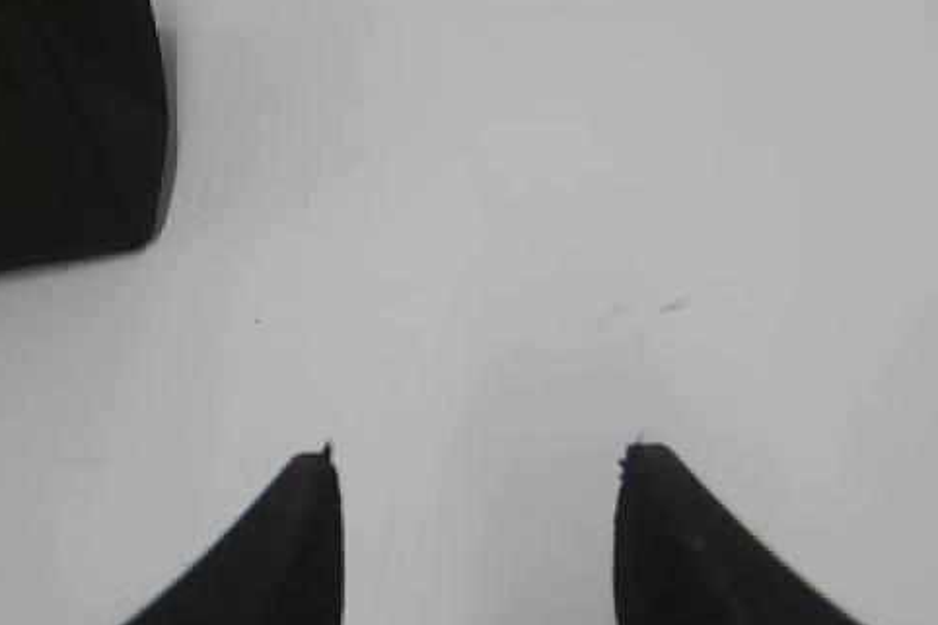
[request] The bag at (2, 73), left or right of the fingertips, and how much in centimeters? A rough figure will do. Spell it out.
[reply] Sixteen centimetres to the left
[request] Tell me the distance between the camera and the bag at (2, 73). (Unit: centimeters) A rough figure will do. Spell it out.
[reply] Thirty-four centimetres
